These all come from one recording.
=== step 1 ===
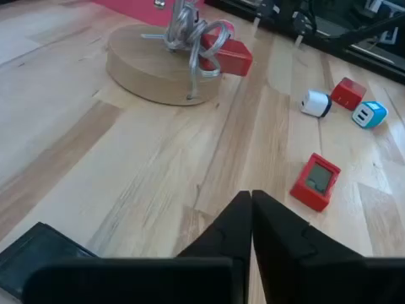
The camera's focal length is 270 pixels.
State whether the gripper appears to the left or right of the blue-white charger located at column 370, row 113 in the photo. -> left
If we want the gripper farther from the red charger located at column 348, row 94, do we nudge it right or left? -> left
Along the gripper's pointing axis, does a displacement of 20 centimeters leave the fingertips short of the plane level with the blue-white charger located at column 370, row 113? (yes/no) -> Yes
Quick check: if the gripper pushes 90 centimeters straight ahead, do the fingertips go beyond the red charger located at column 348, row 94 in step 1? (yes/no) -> Yes
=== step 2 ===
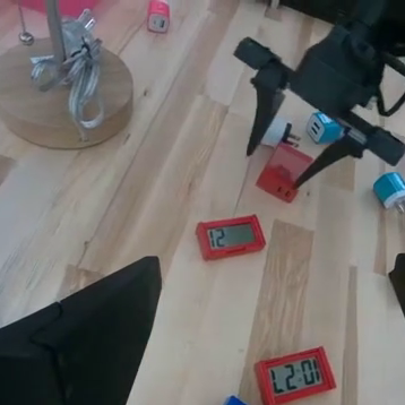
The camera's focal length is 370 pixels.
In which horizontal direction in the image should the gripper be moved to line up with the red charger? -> right
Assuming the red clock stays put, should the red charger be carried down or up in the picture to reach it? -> down
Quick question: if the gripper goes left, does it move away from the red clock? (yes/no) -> Yes
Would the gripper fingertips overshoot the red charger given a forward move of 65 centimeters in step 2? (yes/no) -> Yes
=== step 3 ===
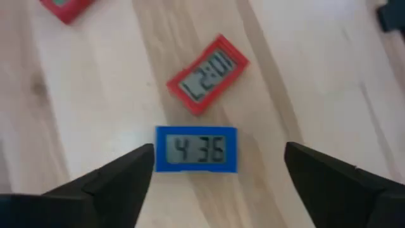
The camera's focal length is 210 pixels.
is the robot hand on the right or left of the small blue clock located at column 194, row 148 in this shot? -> right
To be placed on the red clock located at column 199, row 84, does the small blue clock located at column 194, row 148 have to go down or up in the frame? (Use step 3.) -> up
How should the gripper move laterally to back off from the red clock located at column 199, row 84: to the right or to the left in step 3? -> right
